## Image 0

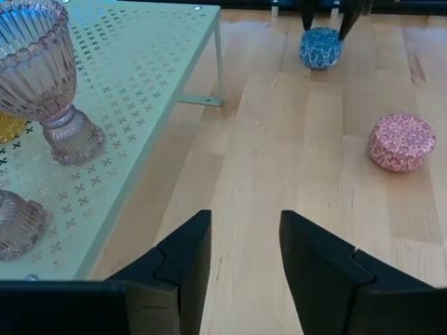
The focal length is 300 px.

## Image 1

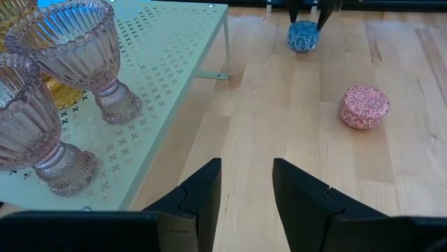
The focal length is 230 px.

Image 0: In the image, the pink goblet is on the left.
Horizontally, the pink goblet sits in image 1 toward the left.
